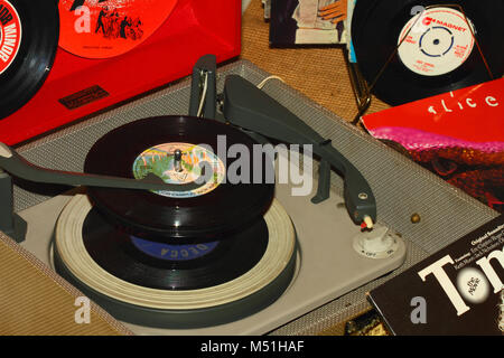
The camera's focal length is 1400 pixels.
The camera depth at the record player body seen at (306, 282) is 1.29 m.
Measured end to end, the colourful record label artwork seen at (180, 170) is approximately 0.09 m.
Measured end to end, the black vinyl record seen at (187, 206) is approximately 0.17 m.
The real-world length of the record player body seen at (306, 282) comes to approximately 0.35 m.
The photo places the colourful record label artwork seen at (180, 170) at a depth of 1.31 m.
